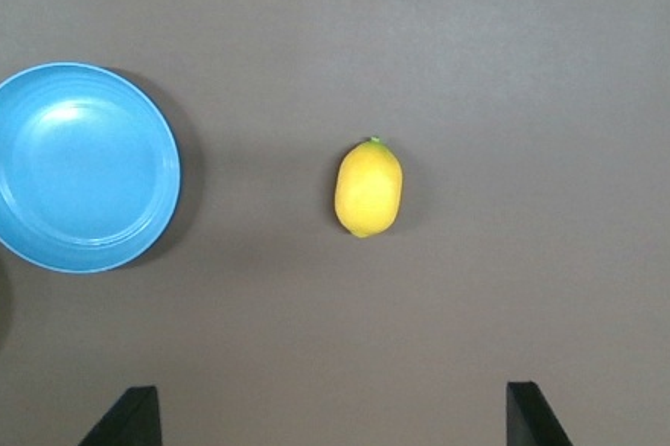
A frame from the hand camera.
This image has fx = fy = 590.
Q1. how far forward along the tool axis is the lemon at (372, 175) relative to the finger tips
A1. Roughly 35.7 centimetres

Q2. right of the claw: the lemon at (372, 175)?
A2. Yes

